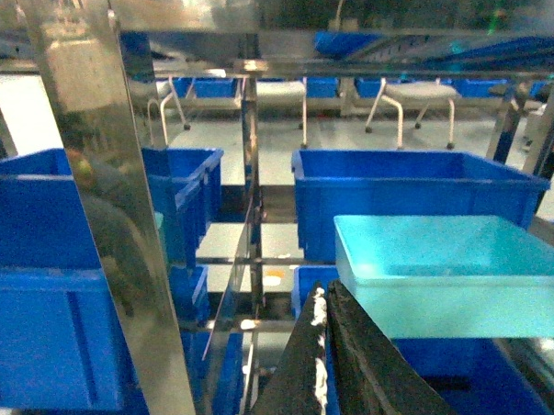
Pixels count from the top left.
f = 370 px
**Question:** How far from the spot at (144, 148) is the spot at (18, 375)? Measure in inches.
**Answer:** about 13.2 in

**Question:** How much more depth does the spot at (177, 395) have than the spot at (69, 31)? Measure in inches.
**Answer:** about 4.8 in

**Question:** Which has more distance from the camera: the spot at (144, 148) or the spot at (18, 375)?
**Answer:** the spot at (18, 375)

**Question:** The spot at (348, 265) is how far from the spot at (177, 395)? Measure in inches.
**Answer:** about 12.3 in

